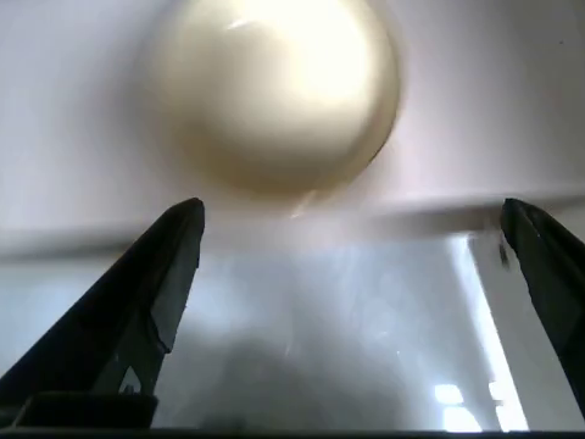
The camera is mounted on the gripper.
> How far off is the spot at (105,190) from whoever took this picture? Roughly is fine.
11 inches
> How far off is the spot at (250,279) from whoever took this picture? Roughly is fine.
26 inches
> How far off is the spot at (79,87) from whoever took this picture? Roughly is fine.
12 inches
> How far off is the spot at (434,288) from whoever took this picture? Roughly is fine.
24 inches
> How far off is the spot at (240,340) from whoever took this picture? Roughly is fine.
26 inches
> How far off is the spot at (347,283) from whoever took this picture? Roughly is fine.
25 inches
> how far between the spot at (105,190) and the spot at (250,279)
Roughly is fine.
16 inches
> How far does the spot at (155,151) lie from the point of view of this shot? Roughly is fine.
11 inches
